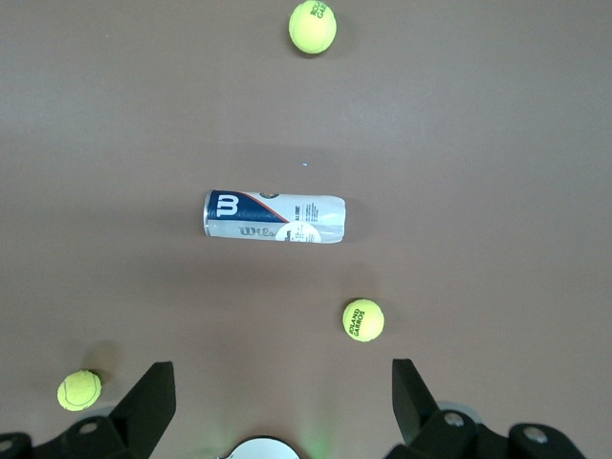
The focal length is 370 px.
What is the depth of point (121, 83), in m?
0.58
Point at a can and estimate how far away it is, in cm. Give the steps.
Position in the image: (234, 214)
Edge pixels: (203, 213), (345, 220)
Size in pixels = √((345 - 203)² + (220 - 213)²) = 142 px
Actual size ≈ 21.0 cm
Depth = focal length · actual size / size in pixels = 370 · 21.0 / 142 = 54.7 cm
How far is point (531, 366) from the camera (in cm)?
66.8
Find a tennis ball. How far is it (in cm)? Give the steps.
Position in the image: (313, 21)
Edge pixels: (289, 26), (336, 26)
Size in pixels = 336 - 289 = 47 px
Actual size ≈ 6.6 cm
Depth = focal length · actual size / size in pixels = 370 · 6.6 / 47 = 52.0 cm
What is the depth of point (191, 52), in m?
0.57
